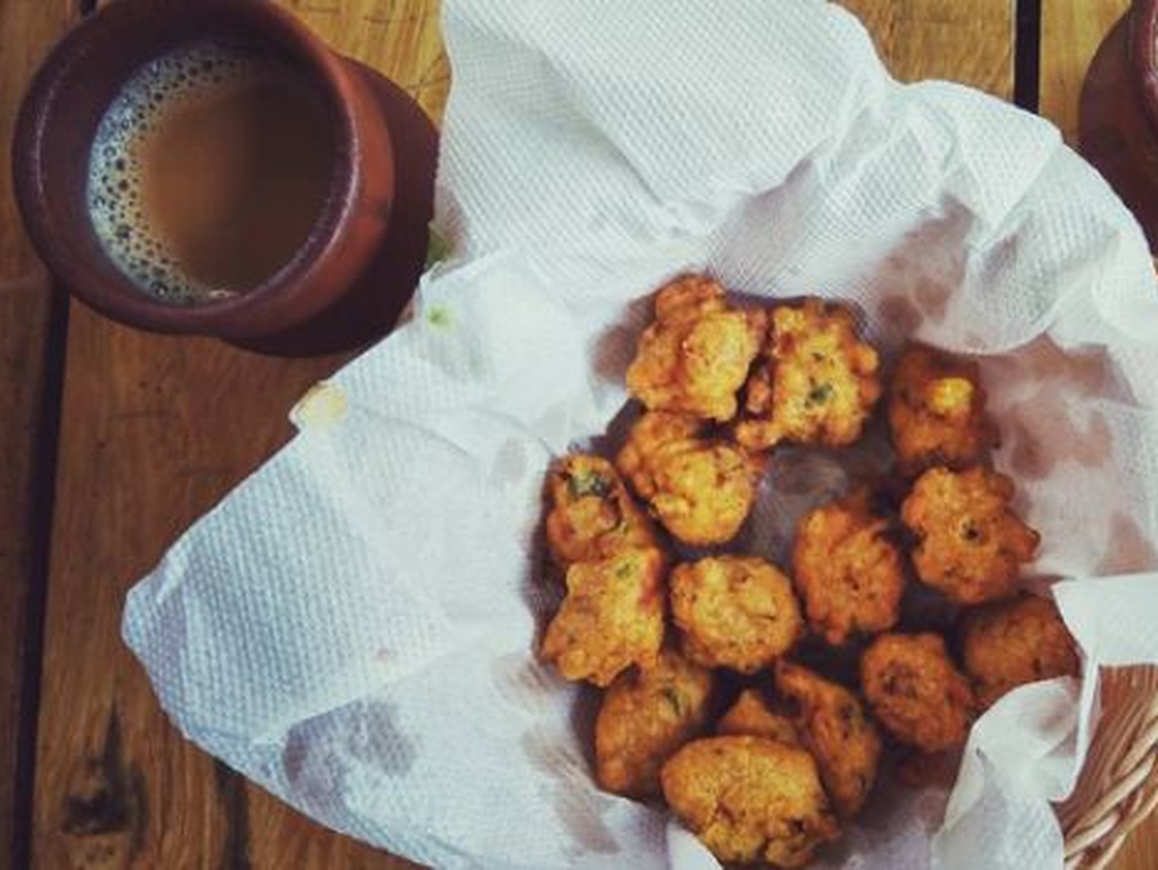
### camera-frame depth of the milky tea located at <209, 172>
About 502 millimetres.

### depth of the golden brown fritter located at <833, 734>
About 498 millimetres.

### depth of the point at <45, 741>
About 529 millimetres.

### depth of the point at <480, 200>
About 487 millimetres.

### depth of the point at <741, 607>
About 502 millimetres.

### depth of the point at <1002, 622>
About 502 millimetres.

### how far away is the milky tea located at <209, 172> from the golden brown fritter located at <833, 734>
Just about 197 millimetres.

